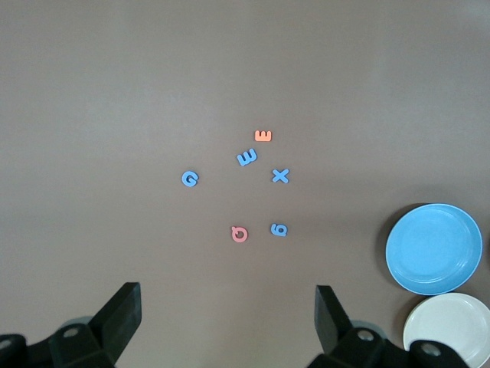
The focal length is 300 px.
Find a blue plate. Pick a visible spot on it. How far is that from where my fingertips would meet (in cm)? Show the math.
Where the fingertips would meet: at (228, 299), depth ~ 16.4 cm
Blue plate: at (434, 247), depth ~ 62.9 cm
Forward = object depth - fingertip depth = 62.9 - 16.4 = 46.5 cm
Right of the fingertips ~ 41.0 cm
Down from the fingertips ~ 6.6 cm
Total distance = sqrt(forward**2 + right**2 + down**2) = sqrt(46.5**2 + 41.0**2 + 6.6**2) = 62.3 cm
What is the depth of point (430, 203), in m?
0.62
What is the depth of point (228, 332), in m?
0.67
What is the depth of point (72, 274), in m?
0.66
